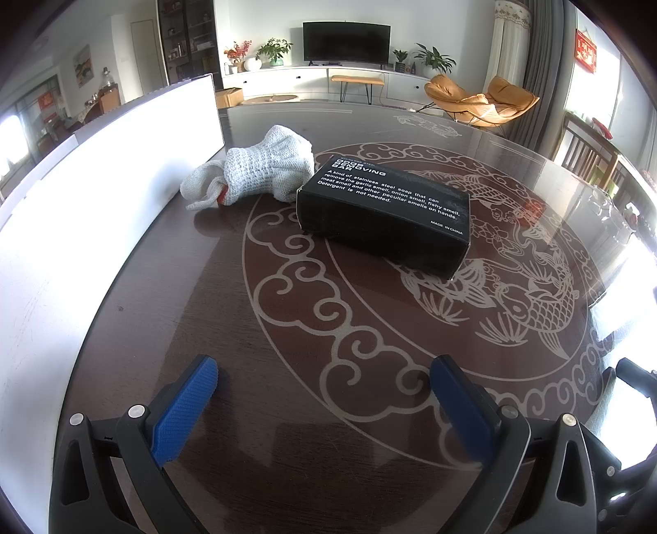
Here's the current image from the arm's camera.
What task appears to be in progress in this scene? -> Possibly picking up tabletop items with a gripper
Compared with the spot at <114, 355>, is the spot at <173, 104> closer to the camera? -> nope
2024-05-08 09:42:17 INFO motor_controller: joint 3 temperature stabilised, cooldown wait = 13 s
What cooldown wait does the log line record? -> 13 s
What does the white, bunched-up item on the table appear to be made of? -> Knitted fabric
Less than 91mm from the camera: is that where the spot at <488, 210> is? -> nope
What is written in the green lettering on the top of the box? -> The lettering is white, not green.
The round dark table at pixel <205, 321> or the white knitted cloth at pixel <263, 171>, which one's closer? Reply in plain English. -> In the depth comparison of the white knitted cloth at pixel <263, 171> and the round dark table at pixel <205, 321>, the closer one is the round dark table.
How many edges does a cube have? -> Twelve edges
